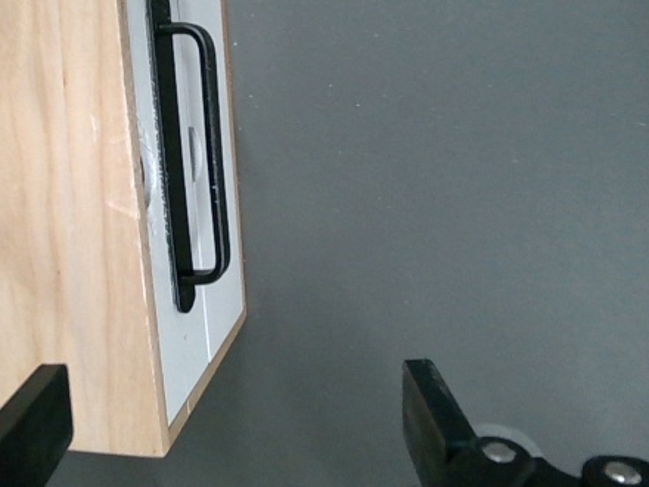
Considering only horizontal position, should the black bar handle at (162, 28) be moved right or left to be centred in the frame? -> Right
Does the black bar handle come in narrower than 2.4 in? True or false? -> True
